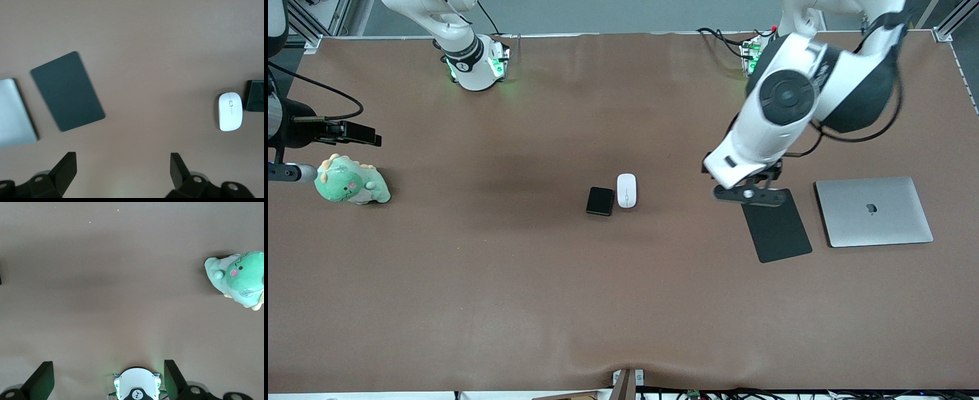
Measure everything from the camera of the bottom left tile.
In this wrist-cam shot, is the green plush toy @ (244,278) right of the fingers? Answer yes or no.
Yes
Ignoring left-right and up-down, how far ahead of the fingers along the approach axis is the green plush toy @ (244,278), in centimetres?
24.2 centimetres or so.
